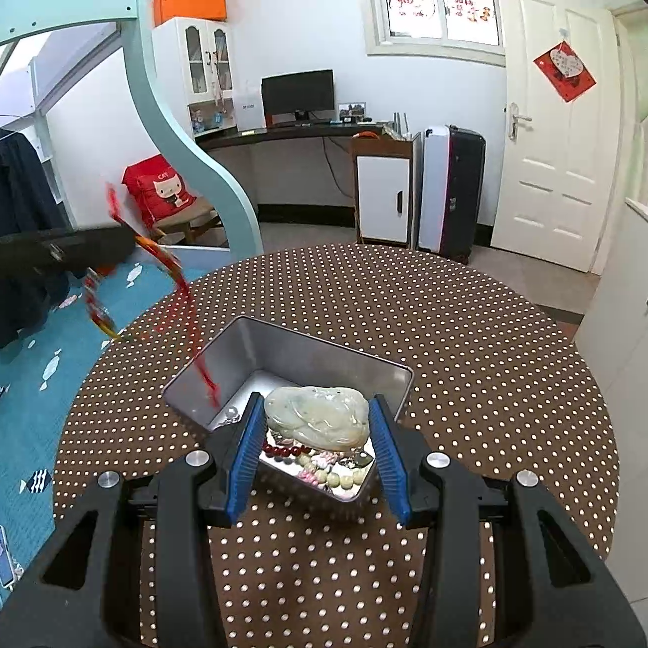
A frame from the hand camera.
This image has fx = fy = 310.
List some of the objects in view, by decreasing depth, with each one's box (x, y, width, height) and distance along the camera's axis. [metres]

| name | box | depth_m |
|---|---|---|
| black computer monitor | [262, 70, 73, 49] | 1.620 |
| picture frame | [338, 102, 28, 22] | 1.588 |
| red cushion | [122, 155, 74, 73] | 1.512 |
| white door | [357, 156, 53, 87] | 1.394 |
| white cabinet | [351, 134, 72, 113] | 1.354 |
| black and white suitcase | [419, 126, 67, 138] | 1.289 |
| gray metal box | [163, 316, 251, 187] | 0.264 |

